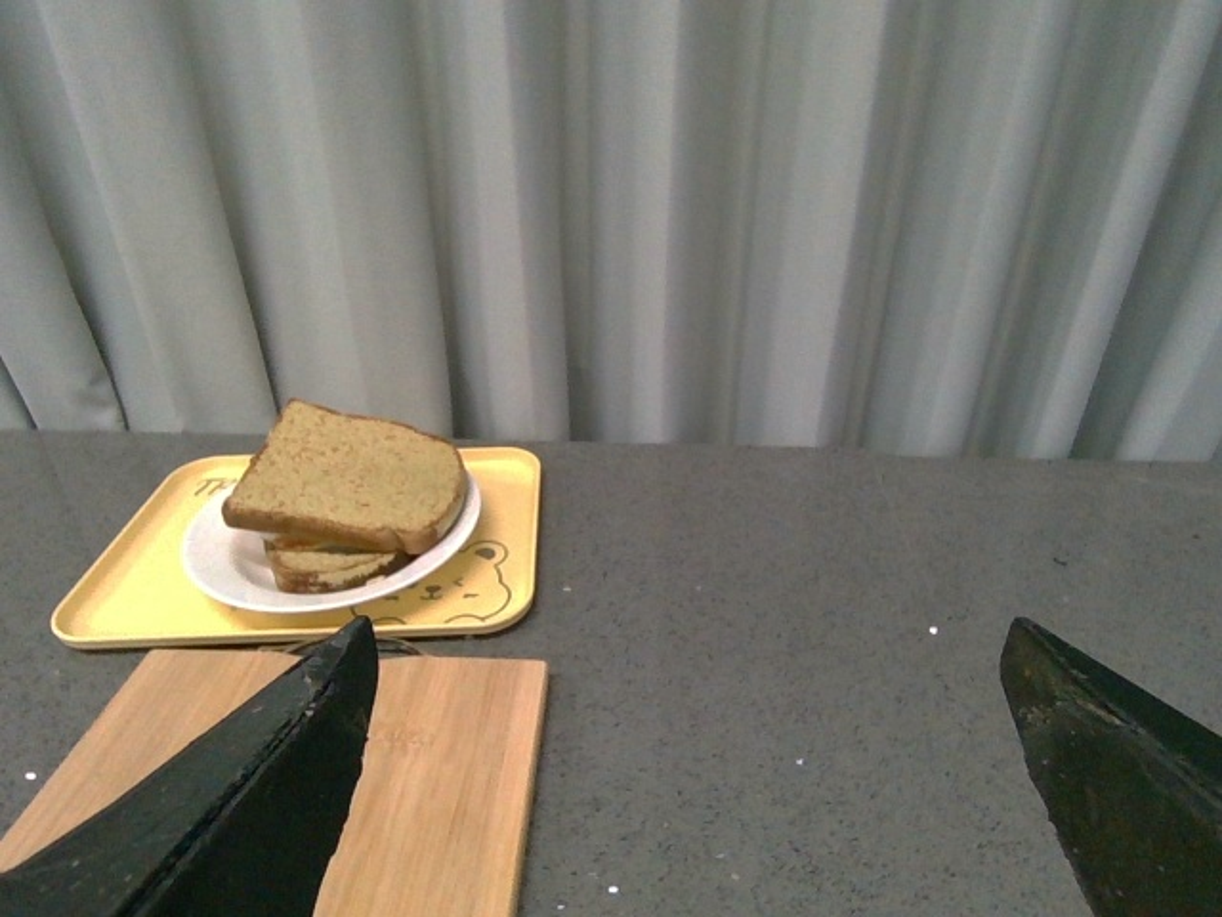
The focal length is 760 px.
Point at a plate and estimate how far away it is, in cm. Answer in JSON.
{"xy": [222, 558], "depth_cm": 51.3}
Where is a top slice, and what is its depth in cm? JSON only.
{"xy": [346, 478], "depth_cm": 50.8}
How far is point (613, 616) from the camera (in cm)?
50.3
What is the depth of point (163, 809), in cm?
6.6
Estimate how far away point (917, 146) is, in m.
0.613
